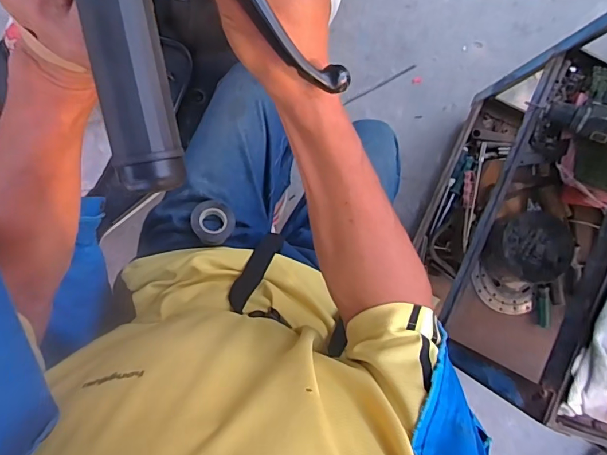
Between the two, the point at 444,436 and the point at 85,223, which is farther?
the point at 85,223

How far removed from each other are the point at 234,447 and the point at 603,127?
2.686ft

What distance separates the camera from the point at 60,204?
368 millimetres

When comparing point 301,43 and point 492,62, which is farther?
point 492,62

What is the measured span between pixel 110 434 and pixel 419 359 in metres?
0.230

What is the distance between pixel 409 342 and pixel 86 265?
47.5cm

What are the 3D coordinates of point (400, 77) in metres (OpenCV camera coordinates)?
(0.261, -0.405, 1.175)

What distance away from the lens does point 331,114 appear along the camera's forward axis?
28.9 centimetres

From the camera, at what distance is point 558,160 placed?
2.677 feet

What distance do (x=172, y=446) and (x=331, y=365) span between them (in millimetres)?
165

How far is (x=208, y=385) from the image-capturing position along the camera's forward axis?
0.296 meters

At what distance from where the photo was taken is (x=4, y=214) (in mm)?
343

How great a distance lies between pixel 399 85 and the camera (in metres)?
1.178

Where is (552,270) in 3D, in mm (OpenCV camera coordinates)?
(427, 73, 752)

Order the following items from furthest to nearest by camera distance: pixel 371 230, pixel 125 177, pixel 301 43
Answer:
1. pixel 371 230
2. pixel 301 43
3. pixel 125 177

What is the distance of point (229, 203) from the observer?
2.147 ft

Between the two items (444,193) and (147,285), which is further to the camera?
(444,193)

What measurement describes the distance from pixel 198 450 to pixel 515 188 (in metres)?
0.770

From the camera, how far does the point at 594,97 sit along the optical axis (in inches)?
31.06

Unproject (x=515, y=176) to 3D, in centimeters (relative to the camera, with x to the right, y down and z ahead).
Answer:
(38.9, -9.4, 80.4)

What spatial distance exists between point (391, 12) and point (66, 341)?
3.544 feet

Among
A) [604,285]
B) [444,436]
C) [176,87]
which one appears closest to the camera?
[444,436]

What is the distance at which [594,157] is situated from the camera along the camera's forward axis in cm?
77.6
